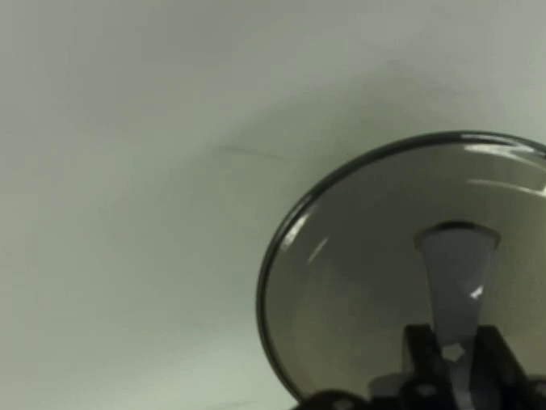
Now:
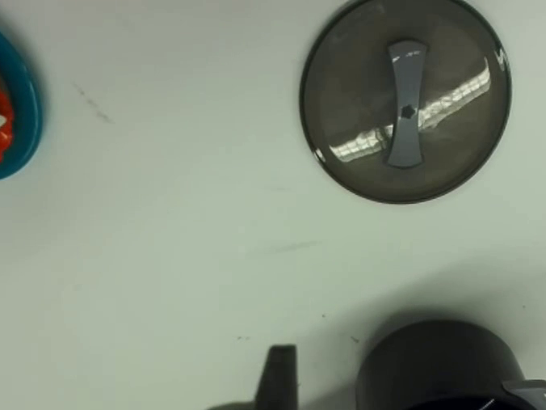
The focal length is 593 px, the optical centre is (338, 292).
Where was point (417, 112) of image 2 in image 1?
hidden
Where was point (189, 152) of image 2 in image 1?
[65, 273]
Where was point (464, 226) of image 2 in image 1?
hidden
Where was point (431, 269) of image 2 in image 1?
out of view
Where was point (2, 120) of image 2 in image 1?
out of view
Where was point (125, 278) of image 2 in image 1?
out of view
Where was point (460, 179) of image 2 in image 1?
hidden
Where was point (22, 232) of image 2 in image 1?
out of view
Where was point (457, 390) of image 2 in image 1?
out of view
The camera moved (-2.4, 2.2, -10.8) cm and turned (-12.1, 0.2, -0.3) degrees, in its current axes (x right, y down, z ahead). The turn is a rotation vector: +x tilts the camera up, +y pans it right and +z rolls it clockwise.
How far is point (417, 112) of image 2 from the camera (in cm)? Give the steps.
Match in image 1: hidden, so can't triangulate
Estimated depth ~ 31.9 cm
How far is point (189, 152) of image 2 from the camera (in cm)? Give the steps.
Match in image 1: (65, 273)
Lens distortion: small
Without the rotation = (65, 273) rotated by (12.1, -0.2, 0.3) degrees = (55, 143)
Disparity in x = 55 - 189 = -134 px
Pixels from centre = 55 - 338 = -283 px
Depth = (focal length * move right - pixels from centre * move ahead) / disparity = (593 * (-2.4) - (-283) * (-10.8)) / (-134) = (-1423.2 - 3056.4) / (-134) = -4479.6 / (-134) = 33.4 cm
